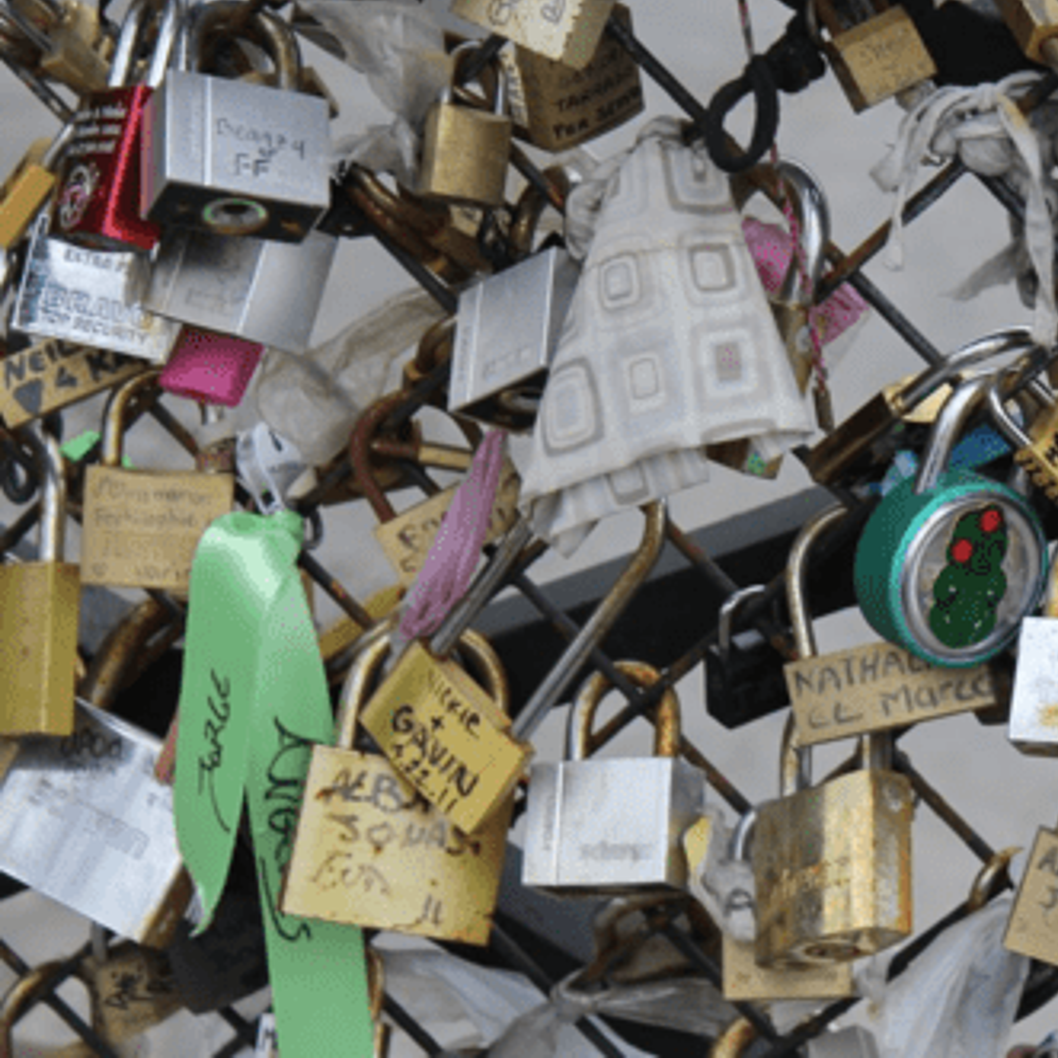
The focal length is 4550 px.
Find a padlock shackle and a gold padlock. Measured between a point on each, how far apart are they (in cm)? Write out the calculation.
Padlock shackle: at (596, 698), depth ≈ 101.7 cm
Gold padlock: at (391, 832), depth ≈ 100.7 cm
Difference across the image ≈ 5.3 cm
Depth difference = 101.7 - 100.7 = 1.0 cm
Total distance = √(difference across the image² + depth difference²) = √(5.3² + 1.0²) = 5.4 cm
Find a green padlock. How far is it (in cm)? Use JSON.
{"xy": [950, 554], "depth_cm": 93.5}
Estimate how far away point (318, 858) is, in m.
1.000
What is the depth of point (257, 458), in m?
1.062
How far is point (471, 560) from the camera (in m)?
0.999
